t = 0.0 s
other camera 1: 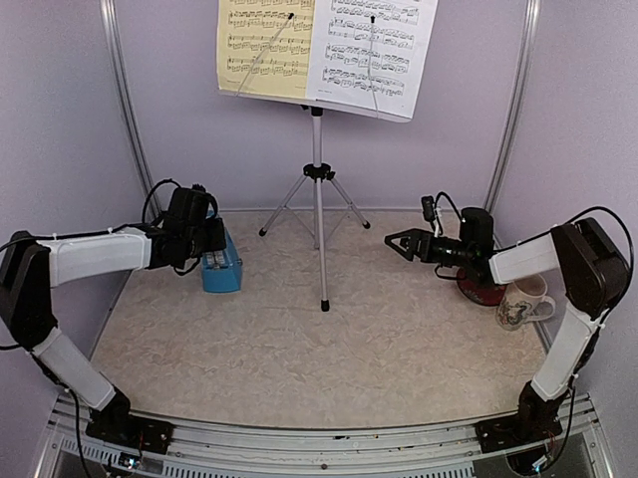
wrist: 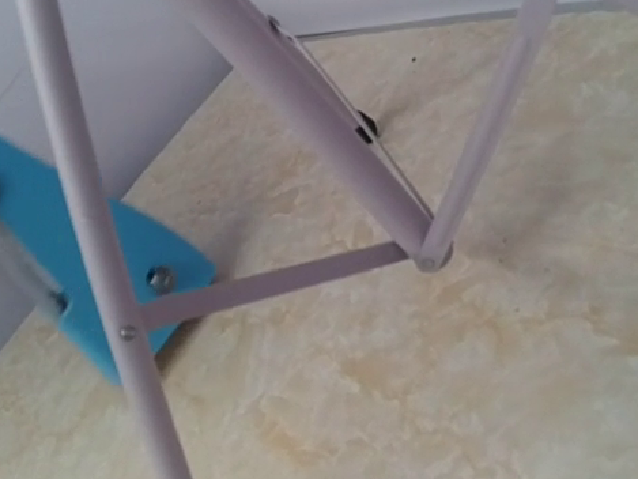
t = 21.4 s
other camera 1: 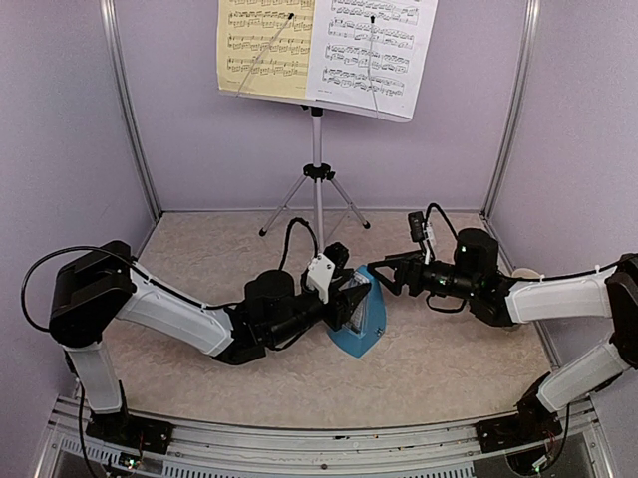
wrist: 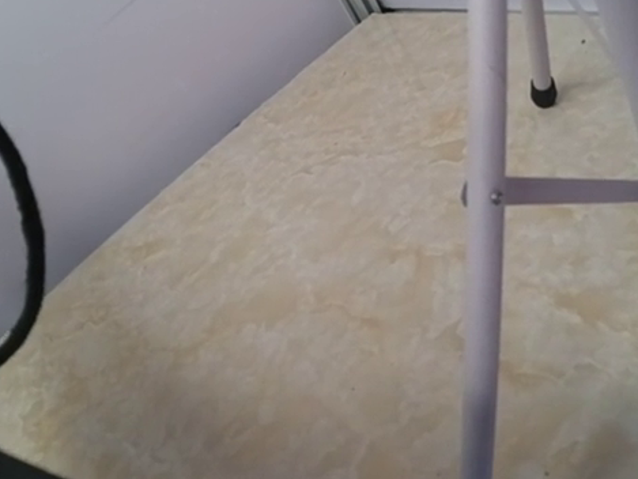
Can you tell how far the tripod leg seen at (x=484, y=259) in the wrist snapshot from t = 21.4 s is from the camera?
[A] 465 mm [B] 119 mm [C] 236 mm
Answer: [C] 236 mm
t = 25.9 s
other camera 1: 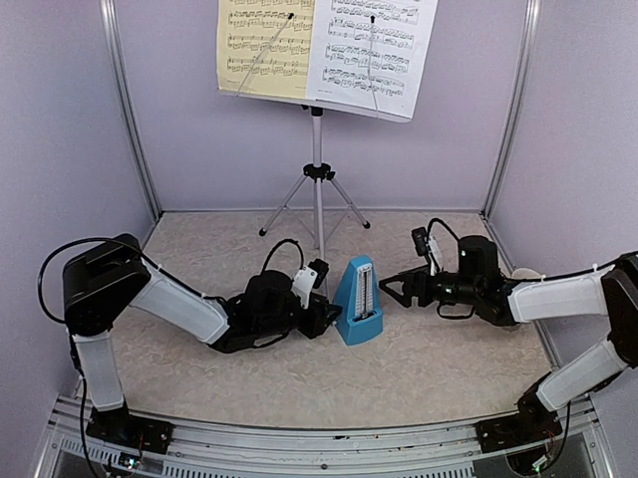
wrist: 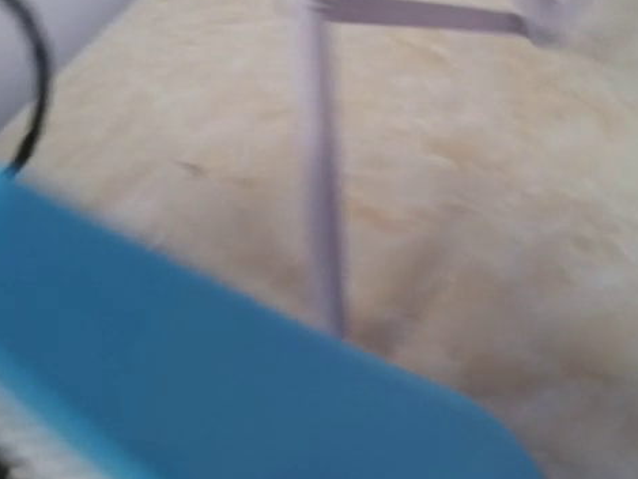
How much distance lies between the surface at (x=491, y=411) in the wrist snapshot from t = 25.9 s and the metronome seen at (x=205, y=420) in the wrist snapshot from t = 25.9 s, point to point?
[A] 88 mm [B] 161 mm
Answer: [B] 161 mm
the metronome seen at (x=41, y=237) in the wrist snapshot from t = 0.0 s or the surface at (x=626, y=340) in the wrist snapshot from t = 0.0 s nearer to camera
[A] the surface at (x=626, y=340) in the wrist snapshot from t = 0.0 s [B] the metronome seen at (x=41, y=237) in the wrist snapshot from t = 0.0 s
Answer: [A] the surface at (x=626, y=340) in the wrist snapshot from t = 0.0 s
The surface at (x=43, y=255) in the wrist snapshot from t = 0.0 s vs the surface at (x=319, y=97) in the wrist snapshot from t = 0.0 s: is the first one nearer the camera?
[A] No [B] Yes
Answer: [A] No
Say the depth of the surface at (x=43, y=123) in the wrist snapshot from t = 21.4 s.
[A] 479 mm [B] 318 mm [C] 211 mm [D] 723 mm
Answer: [D] 723 mm
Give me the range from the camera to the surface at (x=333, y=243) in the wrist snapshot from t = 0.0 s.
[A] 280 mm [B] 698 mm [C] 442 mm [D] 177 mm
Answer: [C] 442 mm
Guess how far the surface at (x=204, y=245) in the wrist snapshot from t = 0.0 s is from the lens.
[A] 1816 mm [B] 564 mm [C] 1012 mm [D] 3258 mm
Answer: [B] 564 mm
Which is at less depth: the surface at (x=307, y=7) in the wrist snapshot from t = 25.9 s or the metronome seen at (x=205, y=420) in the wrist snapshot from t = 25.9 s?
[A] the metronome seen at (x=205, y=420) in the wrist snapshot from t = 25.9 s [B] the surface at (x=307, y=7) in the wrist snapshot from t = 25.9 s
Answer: [A] the metronome seen at (x=205, y=420) in the wrist snapshot from t = 25.9 s
